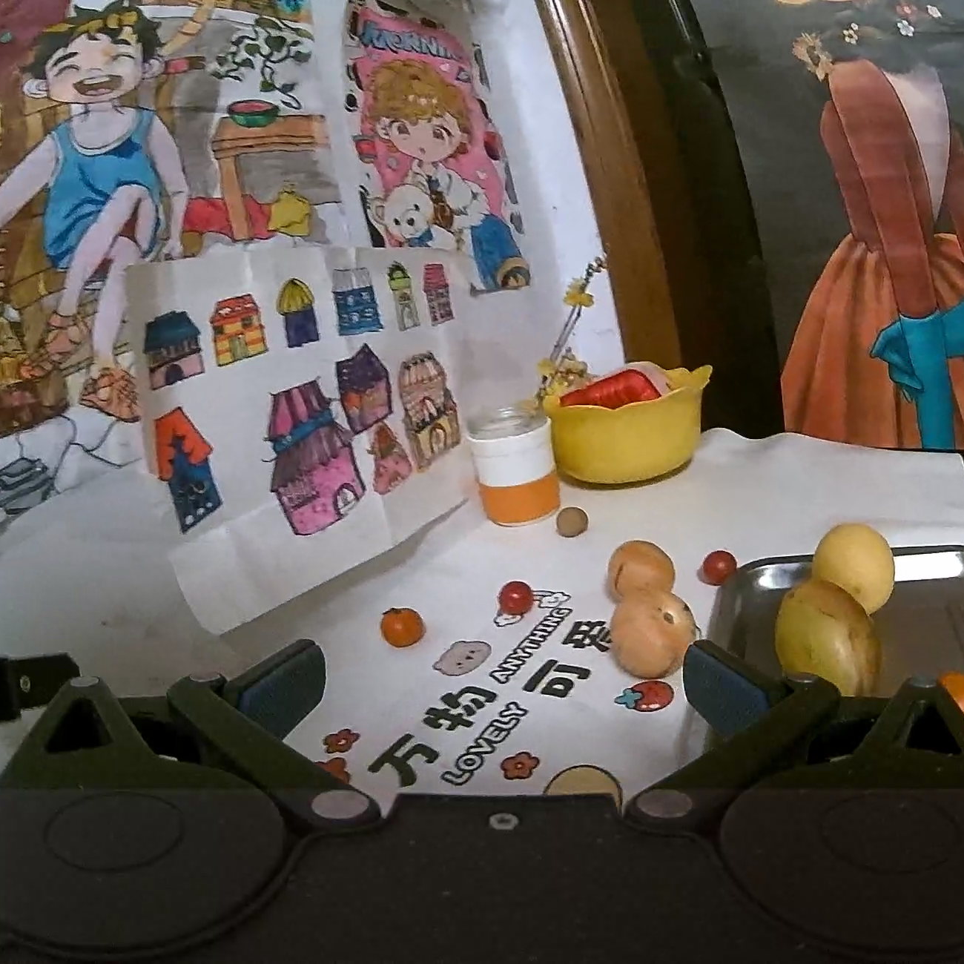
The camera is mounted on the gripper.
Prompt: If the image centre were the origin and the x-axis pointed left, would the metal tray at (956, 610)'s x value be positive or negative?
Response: negative

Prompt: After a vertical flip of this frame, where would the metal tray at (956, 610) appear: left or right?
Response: right

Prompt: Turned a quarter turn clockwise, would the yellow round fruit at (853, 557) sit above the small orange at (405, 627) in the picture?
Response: no

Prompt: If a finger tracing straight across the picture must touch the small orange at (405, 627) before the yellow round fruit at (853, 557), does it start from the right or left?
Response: left

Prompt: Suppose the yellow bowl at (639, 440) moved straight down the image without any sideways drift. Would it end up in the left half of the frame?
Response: no

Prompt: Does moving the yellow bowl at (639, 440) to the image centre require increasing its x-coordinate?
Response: no

